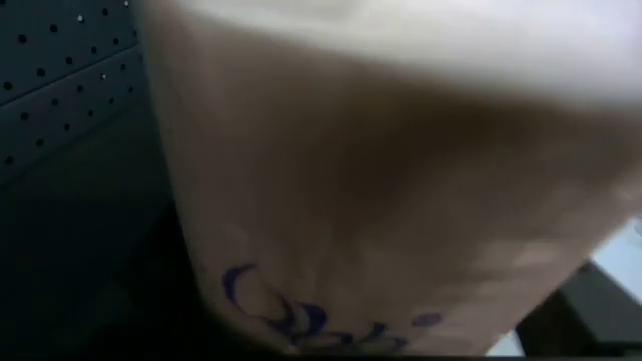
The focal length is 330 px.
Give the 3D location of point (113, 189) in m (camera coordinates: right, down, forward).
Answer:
(-0.172, 0.004, 0.275)

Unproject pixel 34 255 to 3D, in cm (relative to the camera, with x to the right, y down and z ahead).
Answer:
(-19.4, 4.9, 22.5)

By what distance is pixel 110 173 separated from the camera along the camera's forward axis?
0.285 m

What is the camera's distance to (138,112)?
35.0 centimetres

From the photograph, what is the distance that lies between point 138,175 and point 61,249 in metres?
0.081

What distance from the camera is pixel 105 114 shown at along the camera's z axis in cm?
32.7

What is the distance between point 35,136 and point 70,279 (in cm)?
13.5

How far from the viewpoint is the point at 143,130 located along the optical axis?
332 millimetres

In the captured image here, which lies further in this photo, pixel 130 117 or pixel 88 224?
pixel 130 117

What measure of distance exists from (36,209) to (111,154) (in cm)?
7.3

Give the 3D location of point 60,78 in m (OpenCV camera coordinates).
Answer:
(-0.222, -0.090, 0.283)

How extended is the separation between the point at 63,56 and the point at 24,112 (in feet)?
0.185

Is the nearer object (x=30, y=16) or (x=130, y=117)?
(x=30, y=16)

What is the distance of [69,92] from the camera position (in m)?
0.291

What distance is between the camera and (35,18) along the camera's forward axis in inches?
10.14

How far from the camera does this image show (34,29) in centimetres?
25.8

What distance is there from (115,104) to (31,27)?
9.0cm

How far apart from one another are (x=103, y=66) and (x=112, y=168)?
0.105m

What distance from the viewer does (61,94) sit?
285mm

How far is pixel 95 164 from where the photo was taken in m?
0.289
